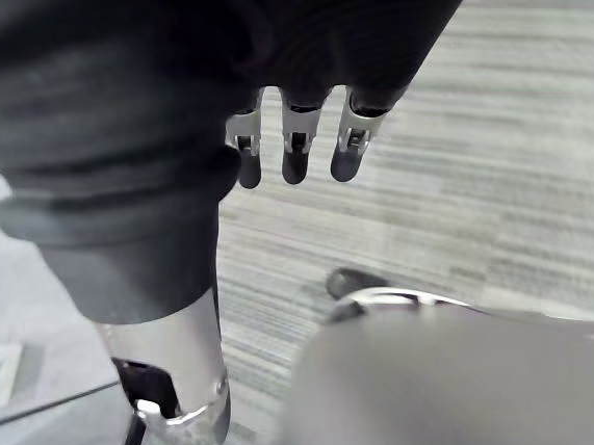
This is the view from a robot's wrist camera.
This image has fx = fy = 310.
> Tell me the distance from the viewpoint to the point at <383, 270>. Roughly is fine. Use a full sentence.
The point at <383, 270> is at a depth of 543 mm.
> depth check: the point at <178, 427> beyond the point at <92, 4>? Write 1 for yes and 0 for no.
1
> What is the distance between the camera and the point at <149, 402>? Roughly is fine. Use a full sentence.
The distance from the camera to the point at <149, 402> is 78 mm.
> Figure out whether the point at <114, 259> or the point at <461, 75> is nearer the camera. Use a full sentence.
Of the point at <461, 75> and the point at <114, 259>, the shallower in depth is the point at <114, 259>.
> What's the z-distance of the point at <243, 263> from the camera? Roughly is fine. Use a full sentence.
The picture puts the point at <243, 263> at a depth of 631 mm.
